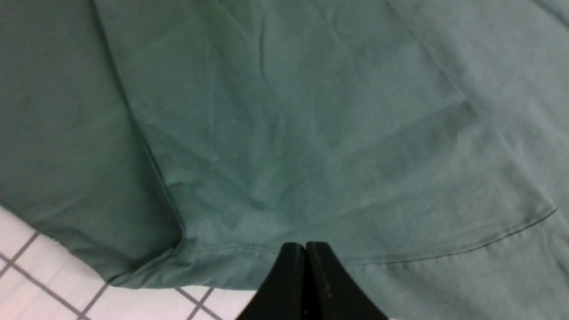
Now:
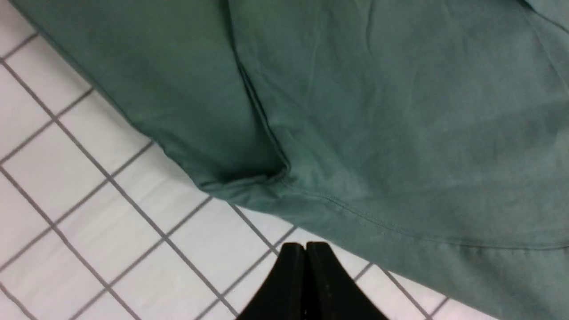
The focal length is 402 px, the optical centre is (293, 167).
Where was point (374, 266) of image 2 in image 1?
hidden
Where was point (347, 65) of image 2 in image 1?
[244, 101]
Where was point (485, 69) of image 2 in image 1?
[380, 85]
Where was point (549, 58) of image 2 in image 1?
[438, 65]
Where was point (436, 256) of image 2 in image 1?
[364, 279]
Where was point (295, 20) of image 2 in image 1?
[182, 63]
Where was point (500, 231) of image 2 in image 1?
[421, 241]
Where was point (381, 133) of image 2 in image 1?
[289, 164]
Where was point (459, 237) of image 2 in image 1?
[384, 254]
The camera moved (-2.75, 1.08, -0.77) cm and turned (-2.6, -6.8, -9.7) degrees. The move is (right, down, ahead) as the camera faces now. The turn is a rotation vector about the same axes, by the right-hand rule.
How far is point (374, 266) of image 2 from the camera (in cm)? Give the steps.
Same point in image 1: hidden, so can't triangulate
Depth by eye ≈ 25.2 cm
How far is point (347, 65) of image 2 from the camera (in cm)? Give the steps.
Same point in image 1: (244, 101)
Lens distortion: small
With the camera's turn undone = (244, 101) rotated by (2.6, 6.8, 9.7) degrees = (305, 79)
Disparity in x = 305 − 347 = -42 px
Pixels from centre = 305 − 293 = 12 px
Depth = (focal length × move right − pixels from centre × move ahead) / disparity = (402 × (-2.75) − 12 × (-0.77)) / (-42) = (-1105.5 − (-9.24)) / (-42) = -1096.26 / (-42) = 26.1 cm
